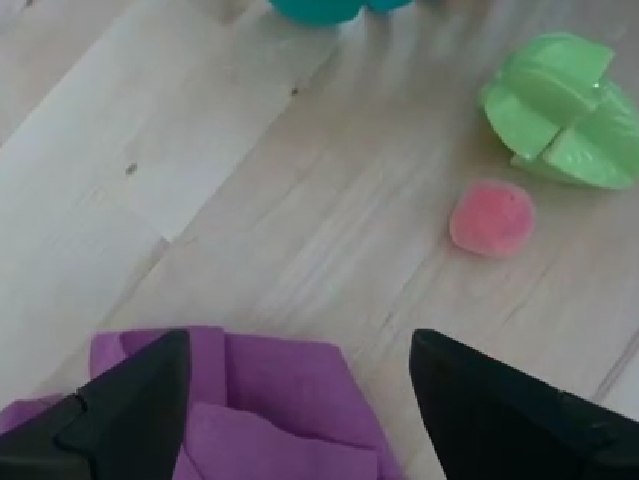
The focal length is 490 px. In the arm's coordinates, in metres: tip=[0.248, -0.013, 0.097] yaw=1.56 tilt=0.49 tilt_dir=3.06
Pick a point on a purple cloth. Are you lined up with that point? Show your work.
Purple cloth: pixel (289, 473)
Going straight down, the gripper lands at: (279, 349)
Error right in the image ≈ 0.002 m
Error up in the image ≈ -0.042 m
Image right, in the arm's axes = (cos(yaw), sin(yaw)) = (cos(1.56), sin(1.56)) = (0.011, 1.000)
Image up, in the arm's axes = (-sin(yaw), cos(yaw)) = (-1.000, 0.011)
Move = error right × image right + error up × image up = 0.002 × (0.011, 1.000) + (-0.042) × (-1.000, 0.011) = (0.042, 0.002) m
Target = tip + move = (0.248, -0.013) + (0.042, 0.002) = (0.290, -0.011) m
Length of the move = √(0.042² + 0.002²) = 0.042 m
Lined up (within 0.02 m)? 0.042 ≥ 0.02, so no
